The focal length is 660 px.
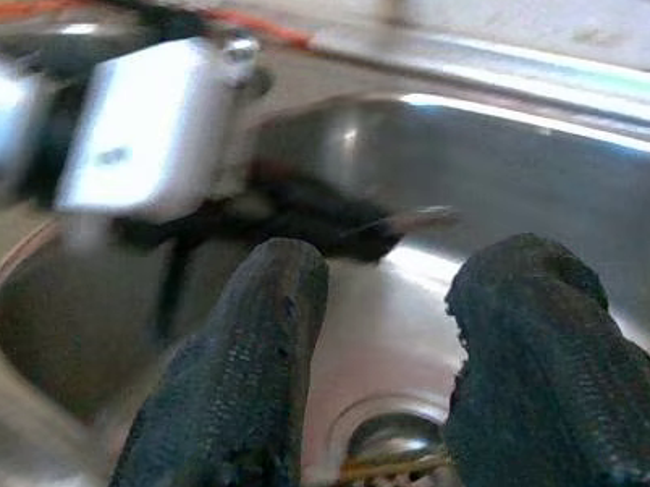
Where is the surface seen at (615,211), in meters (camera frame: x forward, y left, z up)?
(0.449, -0.203, 0.023)

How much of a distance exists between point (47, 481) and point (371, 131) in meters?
0.37

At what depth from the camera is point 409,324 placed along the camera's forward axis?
1.657 feet

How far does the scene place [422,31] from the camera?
1.887ft

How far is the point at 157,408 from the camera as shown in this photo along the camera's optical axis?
0.221 ft

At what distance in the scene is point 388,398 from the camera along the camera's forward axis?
46.1 centimetres

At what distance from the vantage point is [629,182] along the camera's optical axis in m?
0.44

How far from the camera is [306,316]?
3.23 inches

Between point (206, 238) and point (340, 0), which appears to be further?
point (340, 0)

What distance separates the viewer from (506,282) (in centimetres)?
8.8

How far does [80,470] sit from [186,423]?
173 millimetres

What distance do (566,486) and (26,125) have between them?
19.7 cm

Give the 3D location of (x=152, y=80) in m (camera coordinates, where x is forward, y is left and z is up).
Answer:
(0.174, 0.047, 0.044)

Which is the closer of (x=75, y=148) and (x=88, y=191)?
(x=88, y=191)

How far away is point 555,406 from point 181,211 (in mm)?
123

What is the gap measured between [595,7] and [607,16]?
0.01 meters

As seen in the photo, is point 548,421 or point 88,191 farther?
point 88,191

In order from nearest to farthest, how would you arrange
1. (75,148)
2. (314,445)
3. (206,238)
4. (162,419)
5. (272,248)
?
1. (162,419)
2. (272,248)
3. (75,148)
4. (206,238)
5. (314,445)

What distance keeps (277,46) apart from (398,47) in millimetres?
123

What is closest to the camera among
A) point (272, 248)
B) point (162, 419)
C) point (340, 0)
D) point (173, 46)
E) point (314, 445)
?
point (162, 419)

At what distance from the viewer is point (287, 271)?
0.289 ft

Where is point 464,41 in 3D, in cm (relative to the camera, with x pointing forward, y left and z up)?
(55.3, -12.2, 17.6)

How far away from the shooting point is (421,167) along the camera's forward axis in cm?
51.8
